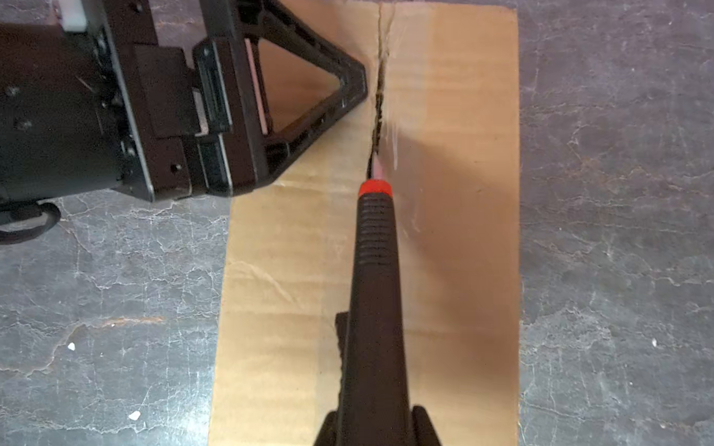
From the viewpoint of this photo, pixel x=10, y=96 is 110 mm away.
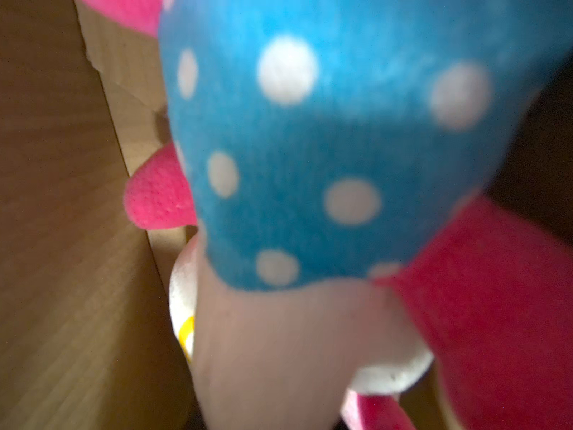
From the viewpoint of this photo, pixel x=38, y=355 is 68 mm away.
